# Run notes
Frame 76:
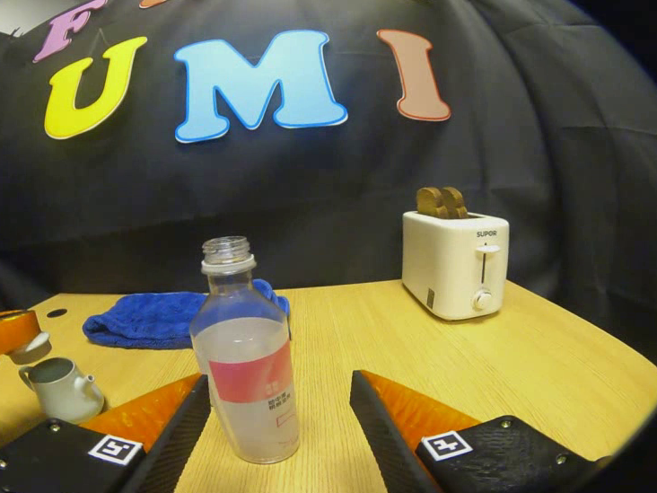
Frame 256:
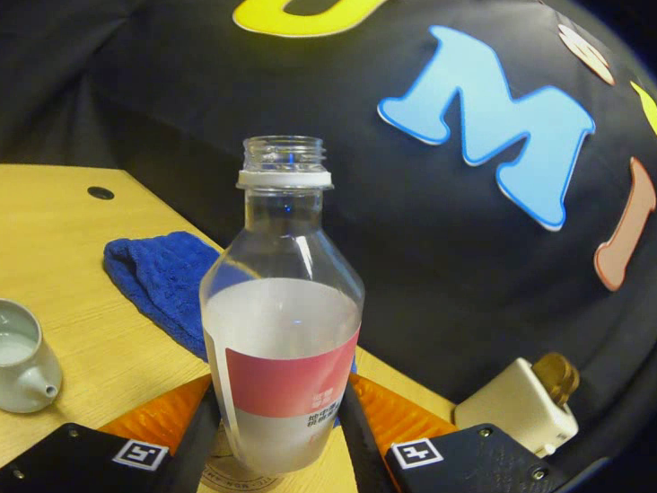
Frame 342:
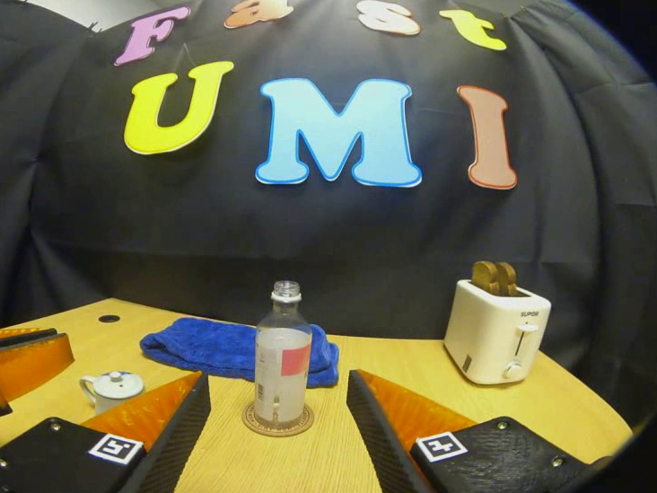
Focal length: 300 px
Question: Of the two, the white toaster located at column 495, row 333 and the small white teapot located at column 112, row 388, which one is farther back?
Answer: white toaster

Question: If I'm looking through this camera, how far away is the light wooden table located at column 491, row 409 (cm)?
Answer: 27.9

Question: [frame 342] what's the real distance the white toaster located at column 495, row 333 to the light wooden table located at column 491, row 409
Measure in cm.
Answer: 12.1

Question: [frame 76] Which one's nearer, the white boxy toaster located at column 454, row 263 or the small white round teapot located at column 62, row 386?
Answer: small white round teapot

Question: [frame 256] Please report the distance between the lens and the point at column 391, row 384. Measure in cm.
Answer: 37.3

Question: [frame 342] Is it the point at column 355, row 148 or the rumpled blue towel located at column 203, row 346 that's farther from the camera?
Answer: point at column 355, row 148

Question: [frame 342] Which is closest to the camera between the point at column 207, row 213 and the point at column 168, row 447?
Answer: point at column 168, row 447

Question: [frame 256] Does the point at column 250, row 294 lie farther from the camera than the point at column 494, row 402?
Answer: No.

